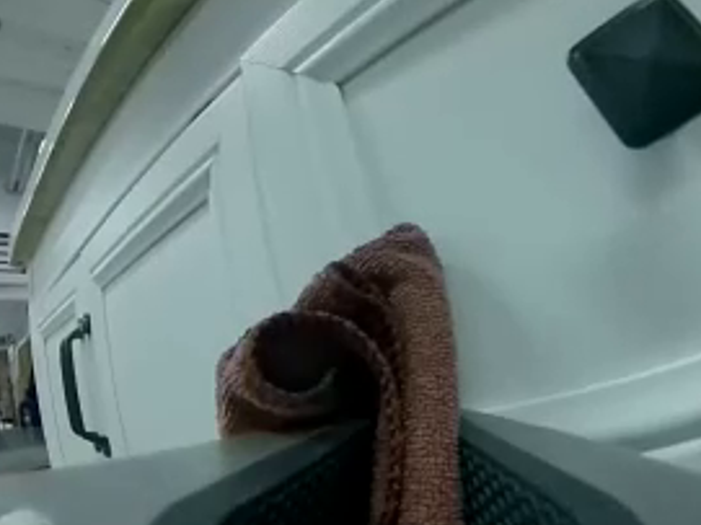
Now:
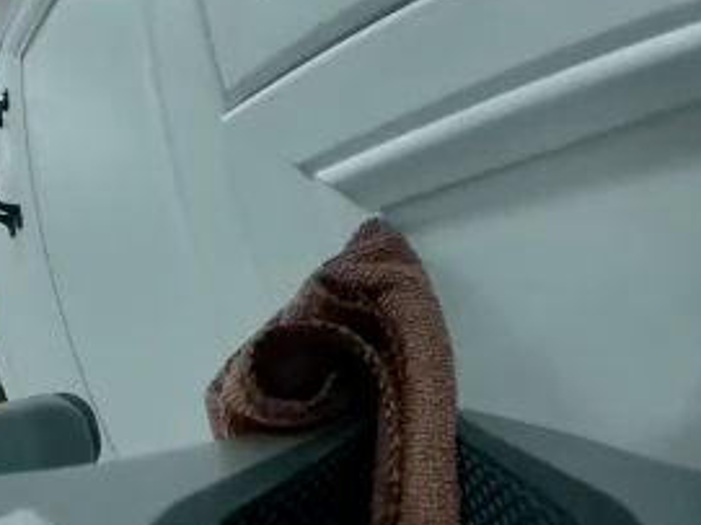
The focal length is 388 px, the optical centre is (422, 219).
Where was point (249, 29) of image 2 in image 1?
hidden
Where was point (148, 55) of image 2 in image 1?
hidden
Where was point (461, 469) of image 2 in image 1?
on the gripper
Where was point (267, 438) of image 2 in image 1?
on the gripper
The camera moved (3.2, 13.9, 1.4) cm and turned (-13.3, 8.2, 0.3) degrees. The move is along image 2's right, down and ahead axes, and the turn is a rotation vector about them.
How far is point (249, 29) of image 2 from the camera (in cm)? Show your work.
In image 1: hidden, so can't triangulate
Estimated depth: about 12.0 cm
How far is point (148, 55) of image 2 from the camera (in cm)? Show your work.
In image 1: hidden, so can't triangulate
Estimated depth: about 14.9 cm
